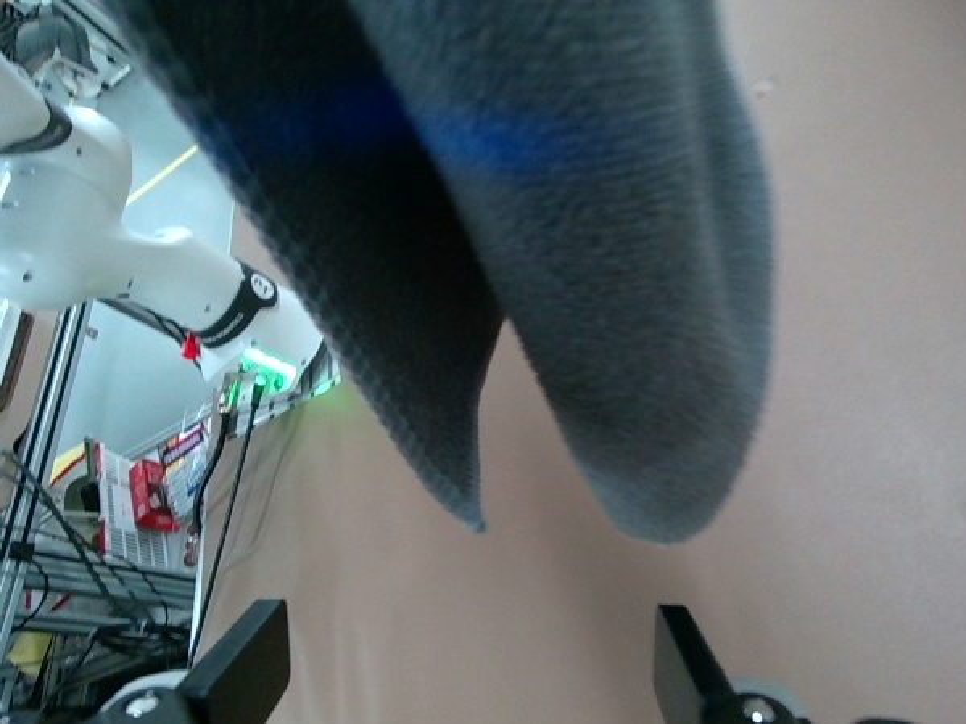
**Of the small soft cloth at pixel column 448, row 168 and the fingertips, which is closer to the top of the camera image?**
the small soft cloth at pixel column 448, row 168

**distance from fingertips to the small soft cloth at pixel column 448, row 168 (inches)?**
4.4

